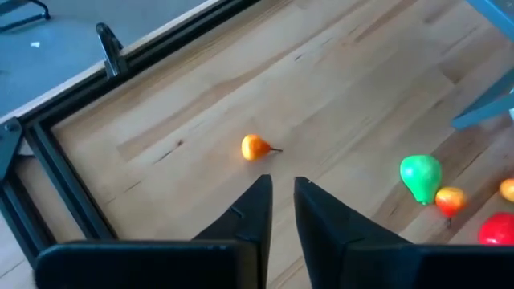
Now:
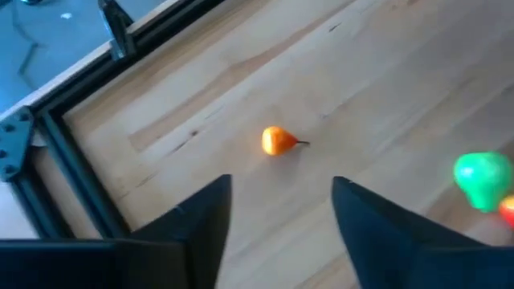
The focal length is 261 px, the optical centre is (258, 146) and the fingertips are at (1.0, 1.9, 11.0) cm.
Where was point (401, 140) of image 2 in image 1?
[355, 147]
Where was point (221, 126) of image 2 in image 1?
[204, 136]
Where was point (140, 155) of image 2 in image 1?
[127, 164]
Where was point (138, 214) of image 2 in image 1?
[123, 218]
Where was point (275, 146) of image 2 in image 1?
[253, 152]
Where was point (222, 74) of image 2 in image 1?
[204, 93]
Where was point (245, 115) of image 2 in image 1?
[226, 126]
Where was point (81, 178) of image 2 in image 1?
[68, 185]
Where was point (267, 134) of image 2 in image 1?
[246, 141]
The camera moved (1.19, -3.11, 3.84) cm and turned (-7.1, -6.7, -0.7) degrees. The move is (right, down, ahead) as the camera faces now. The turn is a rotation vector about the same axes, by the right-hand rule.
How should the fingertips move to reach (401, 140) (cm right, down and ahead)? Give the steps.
In image 1: (355, 147)
Lens distortion: small
Corrected for the turn = (355, 147) rotated by (7.1, 6.7, 0.7) degrees = (393, 115)
Shift in y = 115 − 140 = -25 px
Pixels from centre = 115 − 146 = -31 px
Depth = (focal length × move down − pixels from centre × move ahead) ÷ shift = (261 × (-3.11) − (-31) × 3.84) ÷ (-25) = (-811.71 − (-119.04)) ÷ (-25) = -692.67 ÷ (-25) = 27.7 cm
Right of the camera = (x − centre x) × depth ÷ focal length = (401 − 258) × 27.7 ÷ 261 = 15.2 cm
Down from the camera = (y − centre y) × depth ÷ focal length = (140 − 146) × 27.7 ÷ 261 = -0.6 cm
Offset = (right, down, depth) − fingertips = (15.2, -0.6, 27.7) − (1.0, 1.9, 11.0) = (14.2, -2.5, 16.7) cm
Between the fingers? no
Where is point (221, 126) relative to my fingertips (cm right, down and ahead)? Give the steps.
In image 1: (204, 136)
Lens distortion: small
Corrected for the turn = (204, 136) rotated by (7.1, 6.7, 0.7) degrees = (235, 103)
Shift in y = 103 − 126 = -23 px
Pixels from centre = 103 − 146 = -43 px
Depth = (focal length × move down − pixels from centre × move ahead) ÷ shift = (261 × (-3.11) − (-43) × 3.84) ÷ (-23) = (-811.71 − (-165.12)) ÷ (-23) = -646.59 ÷ (-23) = 28.1 cm
Right of the camera = (x − centre x) × depth ÷ focal length = (221 − 258) × 28.1 ÷ 261 = -4.0 cm
Down from the camera = (y − centre y) × depth ÷ focal length = (126 − 146) × 28.1 ÷ 261 = -2.2 cm
Offset = (right, down, depth) − fingertips = (-4.0, -2.2, 28.1) − (1.0, 1.9, 11.0) = (-5.0, -4.1, 17.1) cm
Between the fingers? no
